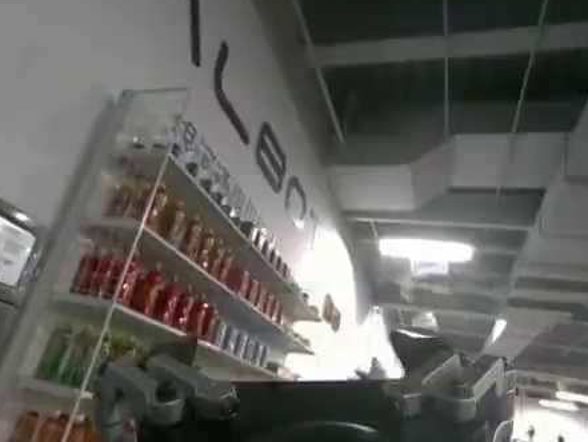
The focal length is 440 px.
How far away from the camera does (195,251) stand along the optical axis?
7.083ft

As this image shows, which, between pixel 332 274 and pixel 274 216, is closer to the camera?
pixel 274 216

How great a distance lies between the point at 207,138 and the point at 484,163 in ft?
11.536

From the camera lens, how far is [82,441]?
1.527m

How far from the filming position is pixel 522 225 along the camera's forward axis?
17.841 ft

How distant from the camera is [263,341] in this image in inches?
140.71

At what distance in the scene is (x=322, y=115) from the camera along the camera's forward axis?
492.3 centimetres

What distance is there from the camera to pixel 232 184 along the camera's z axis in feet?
10.017

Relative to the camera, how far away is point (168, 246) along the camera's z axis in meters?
1.798

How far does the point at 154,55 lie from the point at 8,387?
164.7 cm

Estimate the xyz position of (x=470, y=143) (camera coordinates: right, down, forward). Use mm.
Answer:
(1873, -819, 4801)

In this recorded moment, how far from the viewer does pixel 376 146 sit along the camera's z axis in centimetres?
494.3

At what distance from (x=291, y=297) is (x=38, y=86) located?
2464mm

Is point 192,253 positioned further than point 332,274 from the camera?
No

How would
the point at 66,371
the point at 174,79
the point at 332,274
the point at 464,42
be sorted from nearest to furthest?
the point at 66,371 → the point at 174,79 → the point at 464,42 → the point at 332,274

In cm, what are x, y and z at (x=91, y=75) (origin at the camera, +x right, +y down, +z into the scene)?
(-86.7, -61.9, 186.8)

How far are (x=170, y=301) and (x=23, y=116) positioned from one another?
96.9 centimetres

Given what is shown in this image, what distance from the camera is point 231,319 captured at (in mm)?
2959

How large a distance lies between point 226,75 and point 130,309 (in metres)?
1.847

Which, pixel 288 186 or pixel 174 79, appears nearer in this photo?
pixel 174 79

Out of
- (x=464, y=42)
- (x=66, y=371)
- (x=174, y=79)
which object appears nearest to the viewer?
(x=66, y=371)

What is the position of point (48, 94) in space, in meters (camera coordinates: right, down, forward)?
(-0.945, -0.487, 1.673)

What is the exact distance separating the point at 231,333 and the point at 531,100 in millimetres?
3705
